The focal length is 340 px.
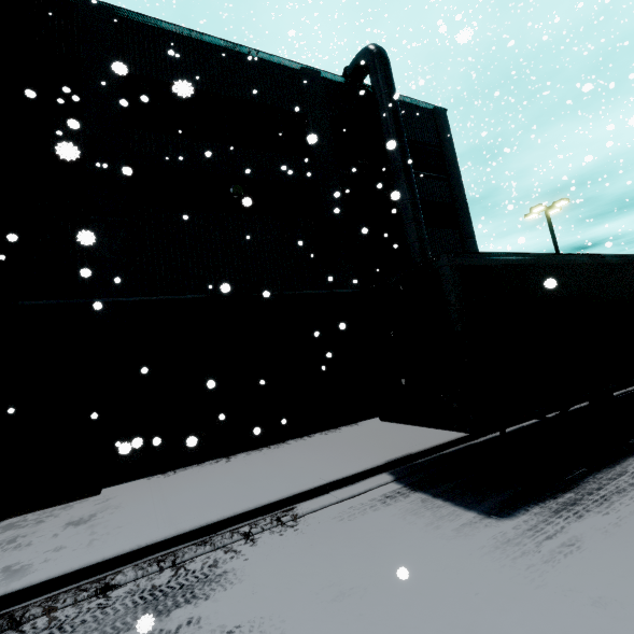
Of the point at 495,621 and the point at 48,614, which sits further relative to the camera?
the point at 48,614

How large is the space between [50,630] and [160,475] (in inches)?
209

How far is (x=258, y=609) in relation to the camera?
12.7ft

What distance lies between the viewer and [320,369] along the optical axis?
12490 mm

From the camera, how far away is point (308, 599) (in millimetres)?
3938

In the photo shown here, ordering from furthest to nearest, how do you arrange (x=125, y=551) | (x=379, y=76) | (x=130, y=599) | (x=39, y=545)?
1. (x=379, y=76)
2. (x=39, y=545)
3. (x=125, y=551)
4. (x=130, y=599)

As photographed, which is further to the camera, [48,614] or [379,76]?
[379,76]

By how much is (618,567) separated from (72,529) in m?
8.17

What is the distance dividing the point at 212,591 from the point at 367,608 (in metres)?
1.96

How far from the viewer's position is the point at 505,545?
175 inches

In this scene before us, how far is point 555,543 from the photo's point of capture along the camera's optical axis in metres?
4.35

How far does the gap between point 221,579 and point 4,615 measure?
2.68 meters

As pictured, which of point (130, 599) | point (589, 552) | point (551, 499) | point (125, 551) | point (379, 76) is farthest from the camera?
point (379, 76)

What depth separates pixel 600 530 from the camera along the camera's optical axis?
4.48 meters

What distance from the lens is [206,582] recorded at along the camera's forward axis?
14.8 feet

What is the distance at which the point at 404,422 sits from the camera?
6716mm

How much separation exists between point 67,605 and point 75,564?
54cm

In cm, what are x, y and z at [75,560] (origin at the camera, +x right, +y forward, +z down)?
(-350, 499, 352)

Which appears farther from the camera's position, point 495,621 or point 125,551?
point 125,551

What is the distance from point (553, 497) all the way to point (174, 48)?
16.6 metres

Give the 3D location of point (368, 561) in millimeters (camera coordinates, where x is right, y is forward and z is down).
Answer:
(652, 4503, 3132)

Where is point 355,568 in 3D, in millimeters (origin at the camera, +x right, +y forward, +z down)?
(473, 4378, 3140)

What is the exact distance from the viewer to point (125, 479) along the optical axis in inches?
353
